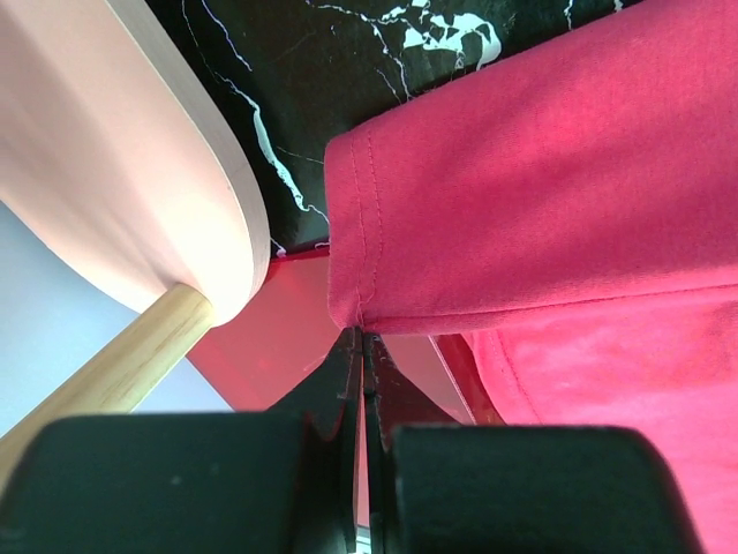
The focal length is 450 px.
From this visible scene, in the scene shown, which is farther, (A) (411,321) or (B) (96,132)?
(B) (96,132)

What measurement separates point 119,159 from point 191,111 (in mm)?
53

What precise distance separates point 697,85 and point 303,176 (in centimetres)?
14.1

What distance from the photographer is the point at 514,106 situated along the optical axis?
0.431 ft

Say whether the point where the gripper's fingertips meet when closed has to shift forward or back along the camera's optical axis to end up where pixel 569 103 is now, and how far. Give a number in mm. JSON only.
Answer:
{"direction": "back", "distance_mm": 24}

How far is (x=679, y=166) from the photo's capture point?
11.8cm

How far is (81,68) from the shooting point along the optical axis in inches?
6.65

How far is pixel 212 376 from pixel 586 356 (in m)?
0.284

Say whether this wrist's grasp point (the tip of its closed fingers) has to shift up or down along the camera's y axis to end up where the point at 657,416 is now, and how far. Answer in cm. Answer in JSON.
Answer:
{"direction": "down", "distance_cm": 4.1}

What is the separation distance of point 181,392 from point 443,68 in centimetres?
31.7

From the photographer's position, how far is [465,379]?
22.5 cm

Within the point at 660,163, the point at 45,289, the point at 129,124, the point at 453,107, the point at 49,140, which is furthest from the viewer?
the point at 45,289

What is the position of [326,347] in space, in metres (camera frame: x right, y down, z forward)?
(-0.012, 0.018, 0.120)

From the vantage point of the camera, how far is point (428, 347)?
0.213 m

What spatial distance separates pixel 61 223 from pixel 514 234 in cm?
24.6

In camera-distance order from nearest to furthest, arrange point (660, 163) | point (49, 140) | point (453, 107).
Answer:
point (660, 163) < point (453, 107) < point (49, 140)

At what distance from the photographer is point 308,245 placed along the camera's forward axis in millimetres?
225

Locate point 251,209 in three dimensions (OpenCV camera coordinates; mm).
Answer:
(-51, -31, 191)

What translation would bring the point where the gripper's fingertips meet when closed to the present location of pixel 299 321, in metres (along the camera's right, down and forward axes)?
(-0.039, 0.004, 0.112)

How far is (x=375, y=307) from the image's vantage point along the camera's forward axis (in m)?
0.141

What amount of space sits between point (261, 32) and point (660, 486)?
0.179 m

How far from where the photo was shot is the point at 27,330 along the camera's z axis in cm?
27.7

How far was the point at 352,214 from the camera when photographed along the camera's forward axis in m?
0.153

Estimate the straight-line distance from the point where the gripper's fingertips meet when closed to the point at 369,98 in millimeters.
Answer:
87

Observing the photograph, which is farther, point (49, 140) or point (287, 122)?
point (49, 140)

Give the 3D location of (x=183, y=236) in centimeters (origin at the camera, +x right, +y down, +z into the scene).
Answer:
(-8.8, -2.1, 21.1)

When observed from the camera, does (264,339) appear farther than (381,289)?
Yes
